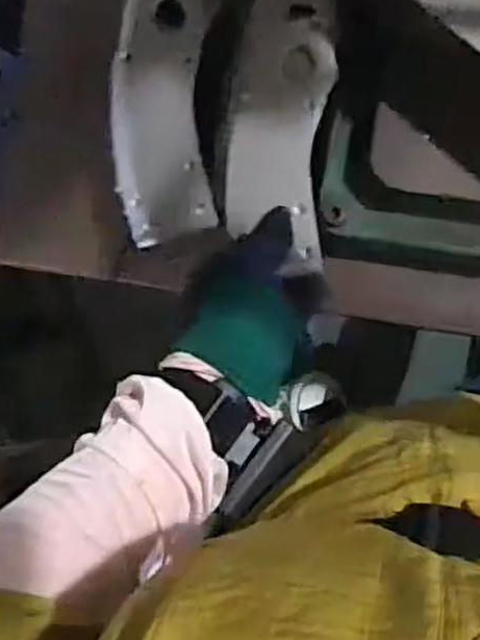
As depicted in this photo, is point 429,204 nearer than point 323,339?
Yes

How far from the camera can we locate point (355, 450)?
428mm

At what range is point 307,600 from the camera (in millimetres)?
252

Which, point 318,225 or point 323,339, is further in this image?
point 323,339

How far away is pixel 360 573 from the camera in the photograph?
0.267 m

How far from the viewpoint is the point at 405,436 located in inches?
16.55

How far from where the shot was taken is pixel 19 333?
50.66 inches

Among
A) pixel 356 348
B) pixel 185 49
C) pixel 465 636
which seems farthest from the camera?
pixel 356 348

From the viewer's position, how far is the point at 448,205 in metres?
0.560

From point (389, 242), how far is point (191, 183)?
0.500 feet

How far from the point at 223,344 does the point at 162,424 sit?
0.070m

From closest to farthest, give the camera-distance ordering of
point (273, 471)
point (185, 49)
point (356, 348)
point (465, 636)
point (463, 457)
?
point (465, 636), point (463, 457), point (273, 471), point (185, 49), point (356, 348)

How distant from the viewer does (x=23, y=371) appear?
1.295 metres

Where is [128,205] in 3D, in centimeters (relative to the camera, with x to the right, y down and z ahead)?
(-7.8, -8.0, 56.6)

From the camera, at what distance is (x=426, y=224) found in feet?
1.879

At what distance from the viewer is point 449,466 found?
1.237ft

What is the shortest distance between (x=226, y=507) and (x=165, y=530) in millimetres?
47

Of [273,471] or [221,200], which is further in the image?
[221,200]

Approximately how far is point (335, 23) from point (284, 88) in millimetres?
55

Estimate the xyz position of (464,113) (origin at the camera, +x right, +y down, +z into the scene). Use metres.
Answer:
(0.156, -0.142, 0.541)

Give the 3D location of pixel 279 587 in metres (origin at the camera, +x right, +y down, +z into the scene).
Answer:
(0.014, 0.092, 0.259)

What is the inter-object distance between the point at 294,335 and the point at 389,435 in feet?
0.320
